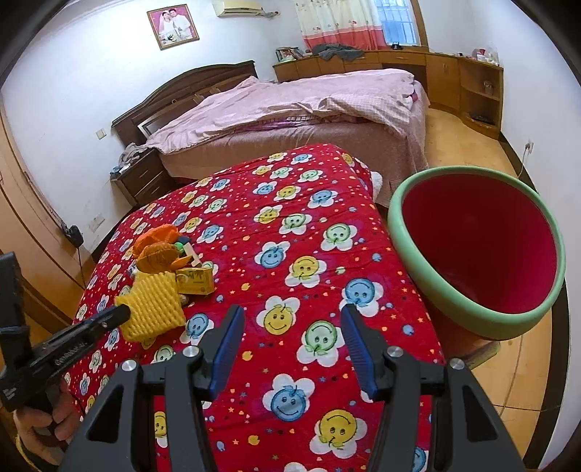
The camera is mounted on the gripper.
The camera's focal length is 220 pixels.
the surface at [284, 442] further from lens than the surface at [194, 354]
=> Yep.
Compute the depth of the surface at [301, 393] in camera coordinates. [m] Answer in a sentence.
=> The picture puts the surface at [301, 393] at a depth of 0.14 meters.
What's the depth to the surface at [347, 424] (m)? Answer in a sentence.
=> The range from the camera to the surface at [347, 424] is 0.12 meters.
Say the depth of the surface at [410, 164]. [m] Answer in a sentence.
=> Relative to the camera, the surface at [410, 164] sits at a depth of 0.70 meters.
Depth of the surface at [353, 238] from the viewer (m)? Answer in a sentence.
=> Seen from the camera, the surface at [353, 238] lies at a depth of 0.22 meters.
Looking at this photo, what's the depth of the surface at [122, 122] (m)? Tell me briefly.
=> The surface at [122, 122] sits 1.37 meters from the camera.
